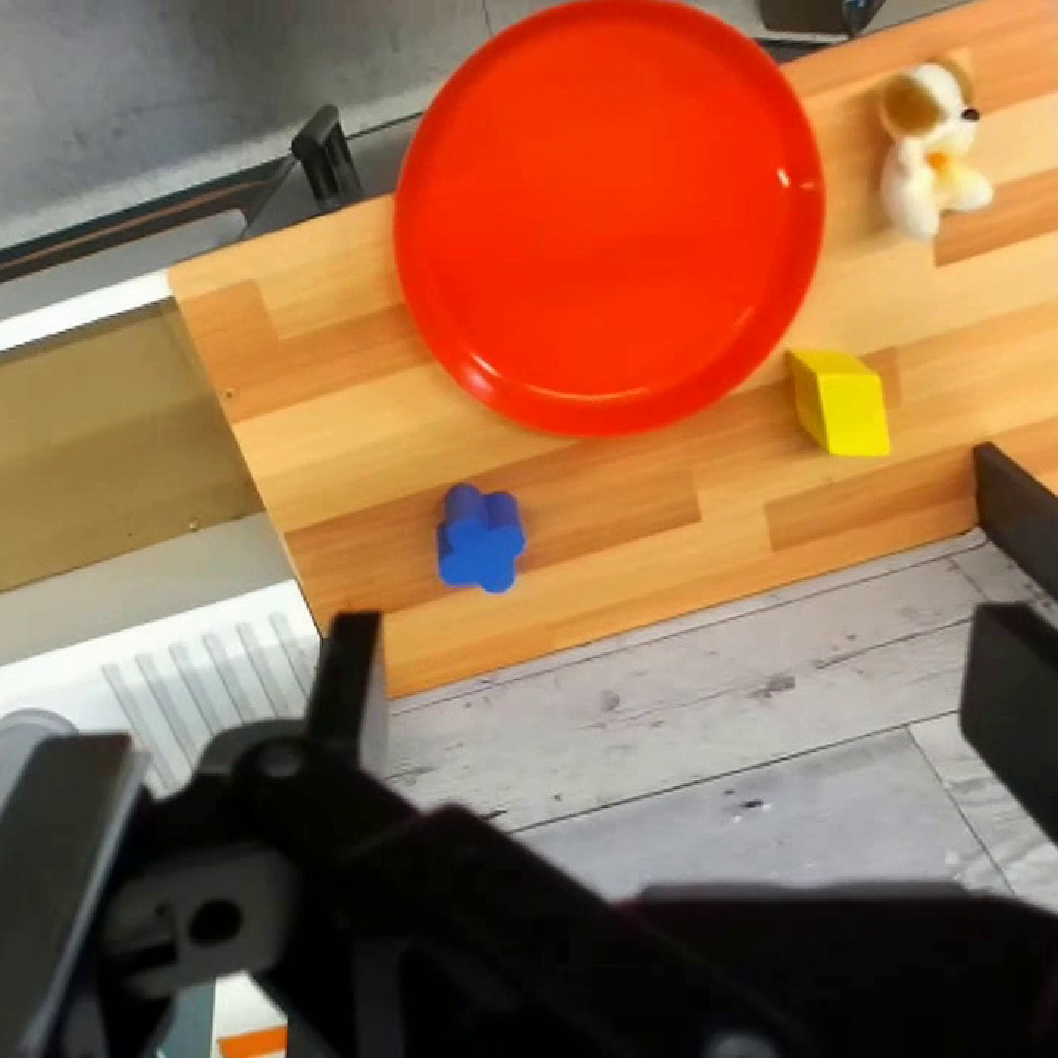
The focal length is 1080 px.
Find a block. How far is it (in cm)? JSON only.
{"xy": [833, 384], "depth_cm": 44.7}
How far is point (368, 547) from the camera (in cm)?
52.8
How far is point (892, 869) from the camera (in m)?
0.373
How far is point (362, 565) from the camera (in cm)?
53.2
